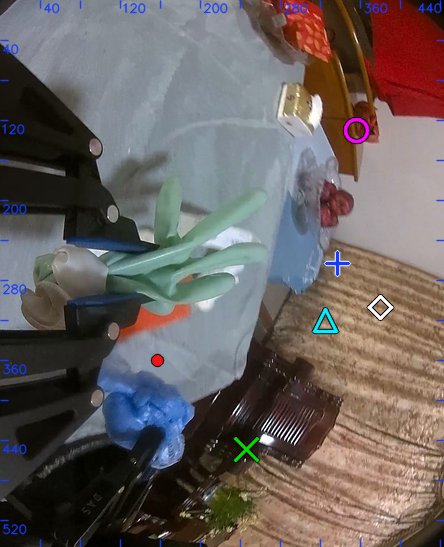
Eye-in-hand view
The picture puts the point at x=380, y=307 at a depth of 176.6 centimetres.
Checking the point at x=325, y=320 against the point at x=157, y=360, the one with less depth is the point at x=157, y=360.
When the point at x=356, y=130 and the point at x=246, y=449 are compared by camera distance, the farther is the point at x=246, y=449.
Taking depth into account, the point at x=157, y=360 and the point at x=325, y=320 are 203.0 centimetres apart.
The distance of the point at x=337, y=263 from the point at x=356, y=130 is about 156.1 centimetres.
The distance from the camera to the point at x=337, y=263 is 218.3 centimetres.
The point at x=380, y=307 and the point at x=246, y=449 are 175.4 centimetres apart.
